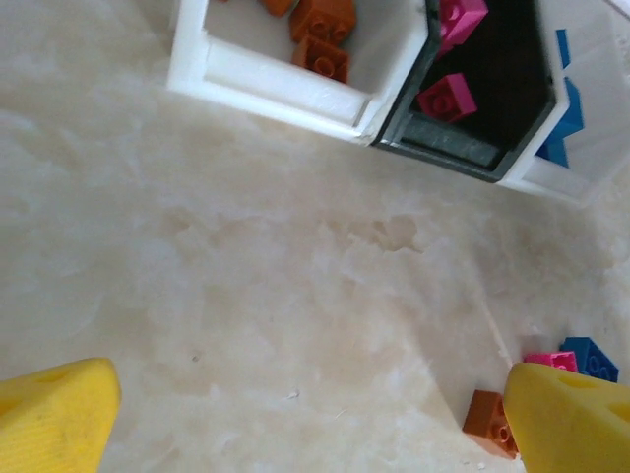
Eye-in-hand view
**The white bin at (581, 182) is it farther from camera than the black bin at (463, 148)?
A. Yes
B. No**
A. Yes

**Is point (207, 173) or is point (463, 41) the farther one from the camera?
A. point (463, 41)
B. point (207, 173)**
A. point (463, 41)

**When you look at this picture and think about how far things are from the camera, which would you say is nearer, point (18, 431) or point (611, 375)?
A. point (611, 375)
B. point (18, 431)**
B. point (18, 431)

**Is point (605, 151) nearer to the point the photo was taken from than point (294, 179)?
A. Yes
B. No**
B. No

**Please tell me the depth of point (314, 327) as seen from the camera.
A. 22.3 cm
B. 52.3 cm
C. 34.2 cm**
A. 22.3 cm

